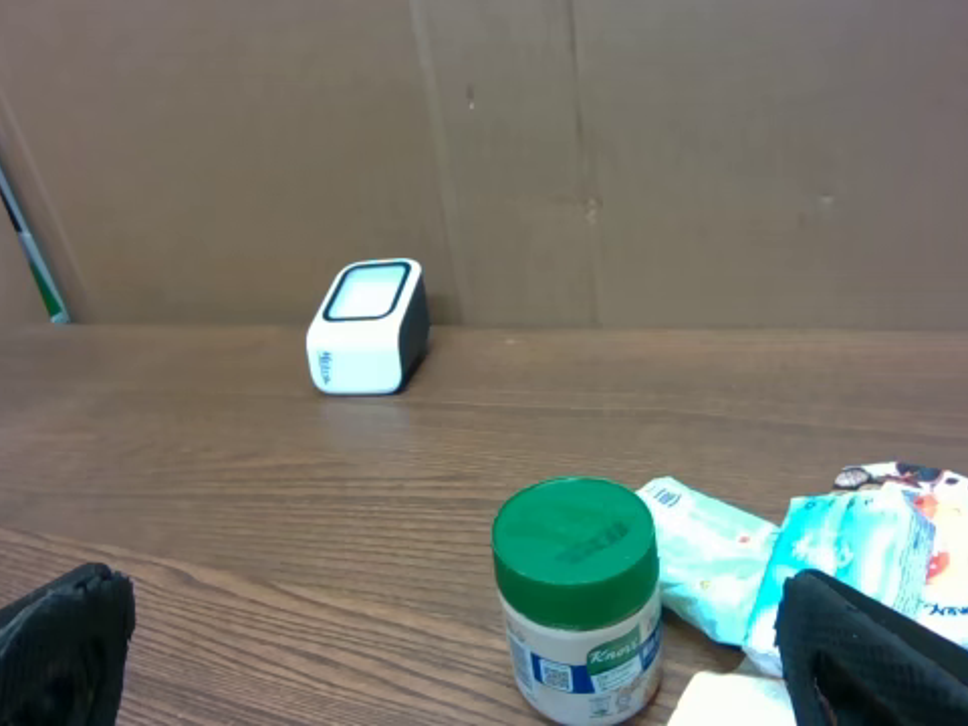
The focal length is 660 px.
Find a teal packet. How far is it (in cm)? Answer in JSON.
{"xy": [712, 537], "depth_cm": 32.5}
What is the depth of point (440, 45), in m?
0.584
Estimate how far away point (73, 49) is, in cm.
76.8
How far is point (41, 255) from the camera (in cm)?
97.0
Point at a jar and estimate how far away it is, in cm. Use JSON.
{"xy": [575, 545], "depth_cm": 25.1}
